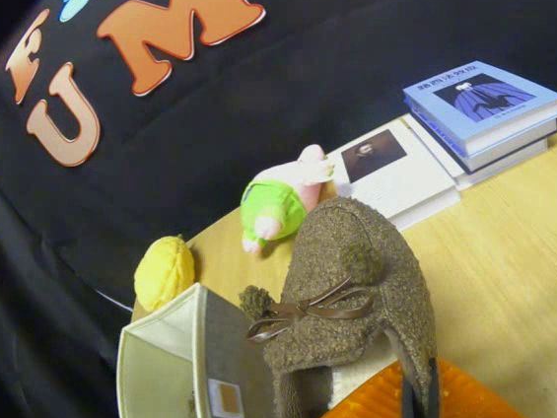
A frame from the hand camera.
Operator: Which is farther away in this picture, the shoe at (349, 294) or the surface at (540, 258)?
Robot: surface at (540, 258)
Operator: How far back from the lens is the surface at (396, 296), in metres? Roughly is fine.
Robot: 0.14
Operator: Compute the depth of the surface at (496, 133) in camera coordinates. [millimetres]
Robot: 318
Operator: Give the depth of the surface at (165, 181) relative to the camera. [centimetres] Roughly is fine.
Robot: 85
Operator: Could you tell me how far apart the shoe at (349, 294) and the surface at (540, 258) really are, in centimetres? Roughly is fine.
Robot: 26
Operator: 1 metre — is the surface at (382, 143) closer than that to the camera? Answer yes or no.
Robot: Yes
